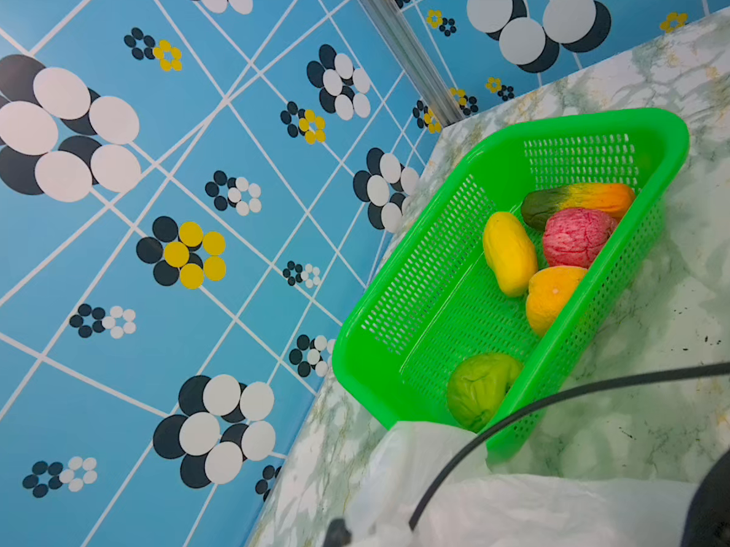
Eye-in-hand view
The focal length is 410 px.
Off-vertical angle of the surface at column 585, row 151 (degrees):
13
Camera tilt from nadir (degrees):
60
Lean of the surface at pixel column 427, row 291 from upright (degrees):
10
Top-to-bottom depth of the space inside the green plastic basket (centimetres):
9.2
